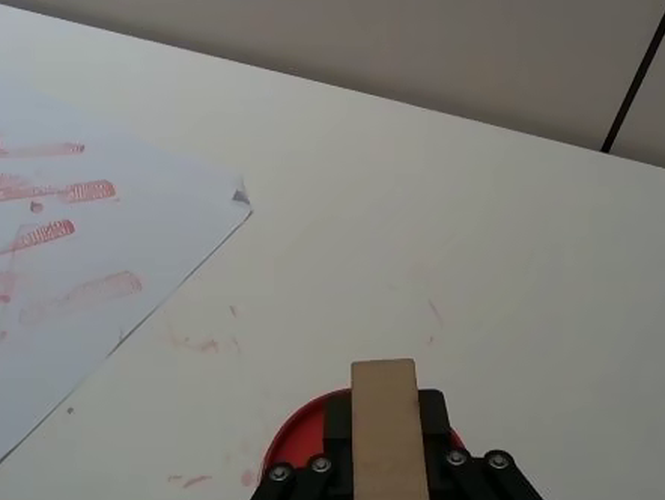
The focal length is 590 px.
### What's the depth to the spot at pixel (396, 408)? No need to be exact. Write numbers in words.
one hundred fifty-four millimetres

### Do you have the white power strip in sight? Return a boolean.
false

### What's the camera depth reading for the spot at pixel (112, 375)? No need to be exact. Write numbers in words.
two hundred nine millimetres

